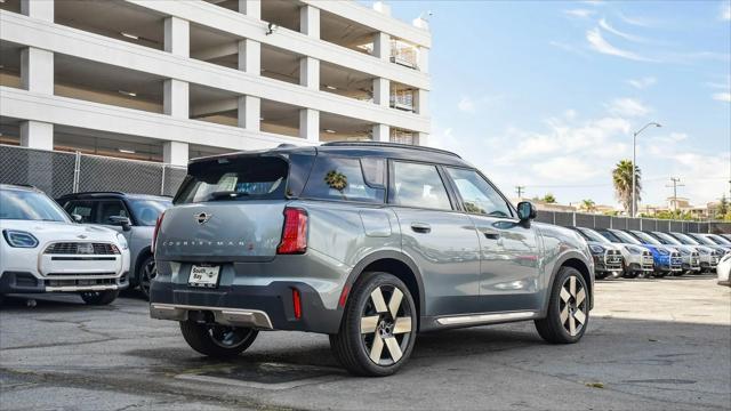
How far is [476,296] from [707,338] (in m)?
3.60

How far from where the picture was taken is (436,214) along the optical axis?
23.3ft

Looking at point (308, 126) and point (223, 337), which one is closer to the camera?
point (223, 337)

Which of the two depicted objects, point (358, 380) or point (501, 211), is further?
point (501, 211)

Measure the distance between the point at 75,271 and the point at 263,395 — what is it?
22.1 ft

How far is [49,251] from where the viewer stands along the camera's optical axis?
11078mm

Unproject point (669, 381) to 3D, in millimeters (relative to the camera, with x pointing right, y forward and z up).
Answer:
(2337, 6383, -1355)

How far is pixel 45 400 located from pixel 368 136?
4798cm

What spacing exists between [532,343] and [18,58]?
32.8m

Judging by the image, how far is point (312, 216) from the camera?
19.8 ft

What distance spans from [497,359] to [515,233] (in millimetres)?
1264

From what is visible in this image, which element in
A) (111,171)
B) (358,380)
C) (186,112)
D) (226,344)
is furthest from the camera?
(186,112)

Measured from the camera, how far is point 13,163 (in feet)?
55.6

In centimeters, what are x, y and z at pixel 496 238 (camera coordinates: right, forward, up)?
(120, 765, -30)

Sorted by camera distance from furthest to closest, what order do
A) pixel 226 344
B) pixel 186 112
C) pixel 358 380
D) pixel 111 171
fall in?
pixel 186 112 → pixel 111 171 → pixel 226 344 → pixel 358 380

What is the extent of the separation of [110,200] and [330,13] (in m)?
34.5

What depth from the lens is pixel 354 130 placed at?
5384 centimetres

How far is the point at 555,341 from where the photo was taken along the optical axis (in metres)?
8.51

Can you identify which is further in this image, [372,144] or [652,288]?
[652,288]

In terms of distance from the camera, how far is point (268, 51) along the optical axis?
45.2 metres

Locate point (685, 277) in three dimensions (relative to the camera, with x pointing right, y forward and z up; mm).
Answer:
(10676, 27703, -2417)

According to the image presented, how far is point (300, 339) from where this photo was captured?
8.58 m

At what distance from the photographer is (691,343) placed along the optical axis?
8.89m
